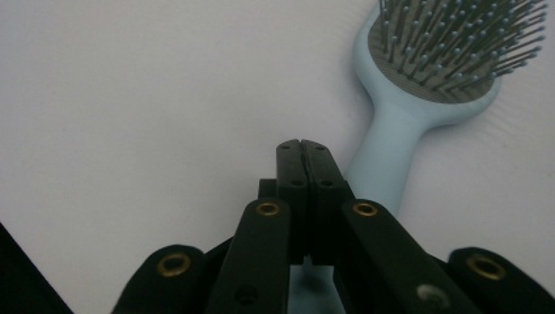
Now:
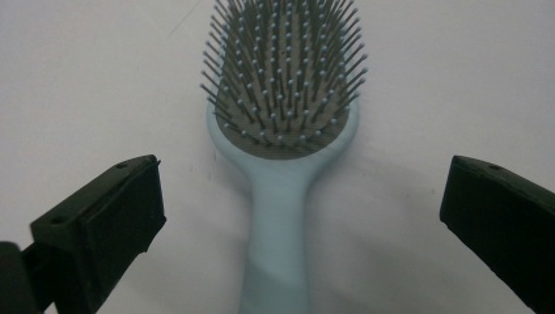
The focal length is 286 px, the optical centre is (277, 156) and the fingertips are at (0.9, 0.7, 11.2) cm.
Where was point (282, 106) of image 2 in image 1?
[438, 54]
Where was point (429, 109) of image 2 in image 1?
out of view
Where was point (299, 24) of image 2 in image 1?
out of view
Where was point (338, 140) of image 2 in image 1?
[475, 102]
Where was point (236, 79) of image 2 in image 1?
[401, 10]
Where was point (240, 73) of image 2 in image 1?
[407, 6]
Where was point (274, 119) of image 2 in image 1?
[424, 60]
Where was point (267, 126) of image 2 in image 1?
[416, 62]
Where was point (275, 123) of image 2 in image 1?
[424, 63]
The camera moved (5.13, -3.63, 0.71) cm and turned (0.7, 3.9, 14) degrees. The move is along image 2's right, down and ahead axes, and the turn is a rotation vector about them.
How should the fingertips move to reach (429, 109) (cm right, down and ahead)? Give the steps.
In image 1: out of view, so can't triangulate
Depth ≈ 14.7 cm
Right of the camera = (x − centre x) × depth / focal length = (429 − 277) × 14.7 / 286 = 7.8 cm
Down from the camera = (y − centre y) × depth / focal length = (109 − 156) × 14.7 / 286 = -2.4 cm
From the fingertips = (right, down, depth) − fingertips = (7.8, -2.4, 14.7) − (0.9, 0.7, 11.2) = (6.9, -3.1, 3.5) cm
Is that point where the fingertips would close? no
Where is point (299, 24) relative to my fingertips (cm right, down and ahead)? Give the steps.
In image 1: out of view, so can't triangulate
Depth ≈ 11.6 cm
Right of the camera = (x − centre x) × depth / focal length = (299 − 277) × 11.6 / 286 = 0.9 cm
Down from the camera = (y − centre y) × depth / focal length = (24 − 156) × 11.6 / 286 = -5.4 cm
From the fingertips = (right, down, depth) − fingertips = (0.9, -5.4, 11.6) − (0.9, 0.7, 11.2) = (0.0, -6.1, 0.4) cm
Is that point where the fingertips would close? no
